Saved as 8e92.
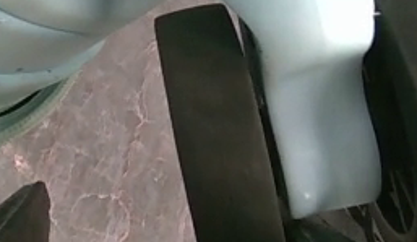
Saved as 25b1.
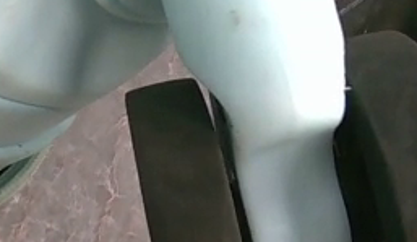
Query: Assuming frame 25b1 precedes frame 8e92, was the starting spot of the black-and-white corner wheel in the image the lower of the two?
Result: yes
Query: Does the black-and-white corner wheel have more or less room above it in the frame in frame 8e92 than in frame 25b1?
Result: less
